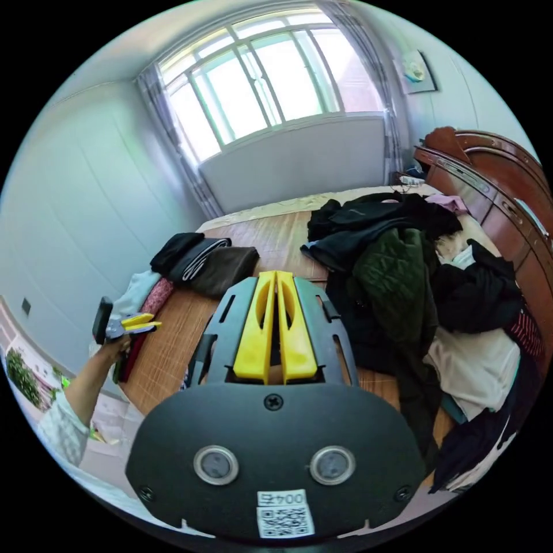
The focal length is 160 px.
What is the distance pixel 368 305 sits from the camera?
483mm

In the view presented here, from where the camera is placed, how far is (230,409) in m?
0.042

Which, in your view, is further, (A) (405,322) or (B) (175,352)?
(B) (175,352)

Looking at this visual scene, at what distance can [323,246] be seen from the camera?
2.146 ft

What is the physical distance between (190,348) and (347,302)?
2.242 feet

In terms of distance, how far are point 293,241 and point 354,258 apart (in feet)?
1.404

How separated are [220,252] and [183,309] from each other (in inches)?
15.45

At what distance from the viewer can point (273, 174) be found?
1.797 m

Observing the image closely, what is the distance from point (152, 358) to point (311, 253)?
98.6 cm

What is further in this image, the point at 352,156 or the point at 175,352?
the point at 352,156

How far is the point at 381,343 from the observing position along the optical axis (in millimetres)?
391

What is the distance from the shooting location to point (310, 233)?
822 mm

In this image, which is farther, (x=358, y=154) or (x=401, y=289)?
(x=358, y=154)

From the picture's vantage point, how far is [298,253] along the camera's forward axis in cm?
82.3

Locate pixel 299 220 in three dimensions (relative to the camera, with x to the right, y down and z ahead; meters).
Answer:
(0.144, -0.418, 1.056)

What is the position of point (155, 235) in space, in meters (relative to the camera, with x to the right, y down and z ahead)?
(-1.565, -0.592, 1.648)

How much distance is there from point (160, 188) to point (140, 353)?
6.796 feet

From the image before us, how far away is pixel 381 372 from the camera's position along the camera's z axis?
372 millimetres

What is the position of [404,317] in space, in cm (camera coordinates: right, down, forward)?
(30.2, 8.4, 31.3)

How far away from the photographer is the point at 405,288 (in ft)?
1.032

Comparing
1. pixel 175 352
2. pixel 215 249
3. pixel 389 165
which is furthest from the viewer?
pixel 389 165

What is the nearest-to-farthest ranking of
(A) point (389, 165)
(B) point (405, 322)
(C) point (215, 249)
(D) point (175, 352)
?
1. (B) point (405, 322)
2. (D) point (175, 352)
3. (C) point (215, 249)
4. (A) point (389, 165)

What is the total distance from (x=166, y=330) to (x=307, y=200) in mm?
1379
